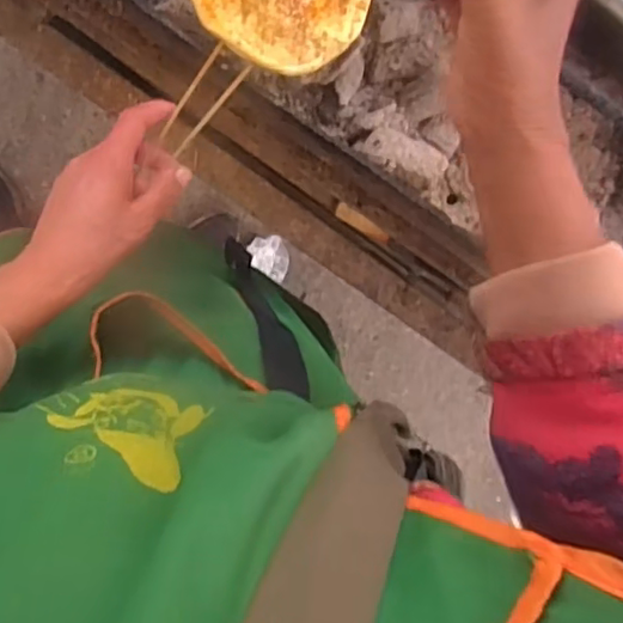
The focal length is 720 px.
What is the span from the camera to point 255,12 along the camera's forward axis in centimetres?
45.5

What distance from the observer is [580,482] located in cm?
35.2

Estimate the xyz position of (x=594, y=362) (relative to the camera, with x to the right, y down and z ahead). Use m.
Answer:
(0.124, 0.020, 0.349)

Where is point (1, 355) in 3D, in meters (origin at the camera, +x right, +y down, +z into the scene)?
(-0.169, 0.024, 0.382)

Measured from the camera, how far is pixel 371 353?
1.40 m

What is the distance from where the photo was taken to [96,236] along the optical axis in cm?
41.7

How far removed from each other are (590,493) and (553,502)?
0.02 meters

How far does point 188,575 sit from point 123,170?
279 millimetres

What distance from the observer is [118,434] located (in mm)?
281

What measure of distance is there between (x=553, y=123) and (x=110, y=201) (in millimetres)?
250

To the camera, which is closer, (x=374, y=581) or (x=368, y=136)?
(x=374, y=581)

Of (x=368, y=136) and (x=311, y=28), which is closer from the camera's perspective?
(x=311, y=28)

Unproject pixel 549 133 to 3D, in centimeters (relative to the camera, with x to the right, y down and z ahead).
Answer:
(11.1, -8.5, 34.4)

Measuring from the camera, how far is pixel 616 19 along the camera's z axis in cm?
54.5

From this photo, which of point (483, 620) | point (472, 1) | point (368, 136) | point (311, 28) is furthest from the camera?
point (368, 136)

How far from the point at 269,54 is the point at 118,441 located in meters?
0.29

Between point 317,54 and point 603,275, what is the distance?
23.0cm

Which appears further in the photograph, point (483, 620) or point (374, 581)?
point (374, 581)

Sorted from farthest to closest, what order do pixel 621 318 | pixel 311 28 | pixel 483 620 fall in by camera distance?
pixel 311 28 → pixel 621 318 → pixel 483 620

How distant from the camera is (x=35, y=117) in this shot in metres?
1.17

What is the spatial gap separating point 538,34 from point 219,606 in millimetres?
271

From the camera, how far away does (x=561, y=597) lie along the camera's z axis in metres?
0.22

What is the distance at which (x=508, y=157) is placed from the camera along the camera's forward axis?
34.5 cm
